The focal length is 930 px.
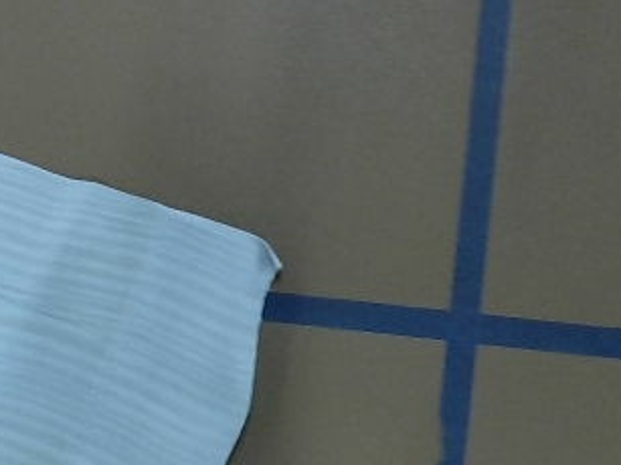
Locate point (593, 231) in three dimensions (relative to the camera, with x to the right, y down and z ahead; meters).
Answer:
(0.092, 0.000, 0.314)

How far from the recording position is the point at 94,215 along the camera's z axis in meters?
0.315

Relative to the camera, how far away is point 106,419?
30.8 centimetres

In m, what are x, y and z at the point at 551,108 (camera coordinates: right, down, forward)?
(0.079, -0.041, 0.318)

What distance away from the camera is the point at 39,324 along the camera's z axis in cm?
31.1

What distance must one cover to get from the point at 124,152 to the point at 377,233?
9.1cm

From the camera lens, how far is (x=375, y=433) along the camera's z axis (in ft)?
1.013

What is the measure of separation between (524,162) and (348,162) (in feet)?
0.189

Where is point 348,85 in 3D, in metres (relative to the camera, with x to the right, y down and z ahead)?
(0.013, -0.049, 0.320)

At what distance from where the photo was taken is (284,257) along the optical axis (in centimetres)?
31.6

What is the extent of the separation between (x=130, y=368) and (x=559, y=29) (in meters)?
0.182

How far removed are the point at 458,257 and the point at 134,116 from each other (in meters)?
0.120

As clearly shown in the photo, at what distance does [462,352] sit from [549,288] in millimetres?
35

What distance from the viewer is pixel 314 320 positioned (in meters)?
0.313

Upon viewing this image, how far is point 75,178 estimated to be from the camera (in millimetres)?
320

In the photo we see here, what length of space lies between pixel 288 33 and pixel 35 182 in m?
0.100

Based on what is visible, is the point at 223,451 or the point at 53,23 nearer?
the point at 223,451

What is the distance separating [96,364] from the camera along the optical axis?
310mm

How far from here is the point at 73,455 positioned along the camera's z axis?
1.005 ft
